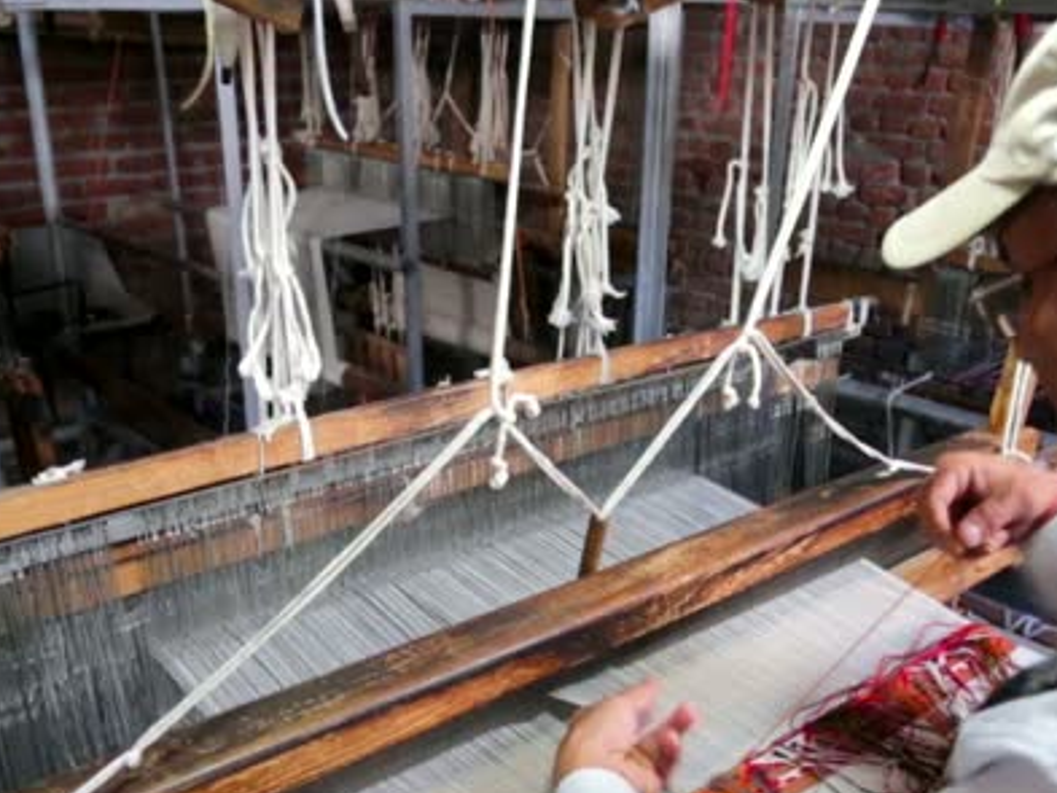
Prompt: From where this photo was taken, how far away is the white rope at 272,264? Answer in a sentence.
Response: The distance from the camera to the white rope at 272,264 is 142.3 cm.

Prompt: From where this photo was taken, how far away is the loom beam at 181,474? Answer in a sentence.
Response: The distance from the camera to the loom beam at 181,474 is 145.5 cm.

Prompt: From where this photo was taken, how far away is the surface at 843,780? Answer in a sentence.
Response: The distance from the camera to the surface at 843,780 is 123.2 cm.

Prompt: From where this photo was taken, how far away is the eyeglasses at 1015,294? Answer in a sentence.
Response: The distance from the camera to the eyeglasses at 1015,294 is 105.3 cm.

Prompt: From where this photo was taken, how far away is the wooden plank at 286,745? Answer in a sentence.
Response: The distance from the camera to the wooden plank at 286,745 is 107.0 cm.

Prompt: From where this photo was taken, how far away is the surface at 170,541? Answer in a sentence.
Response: The distance from the camera to the surface at 170,541 is 149.8 cm.

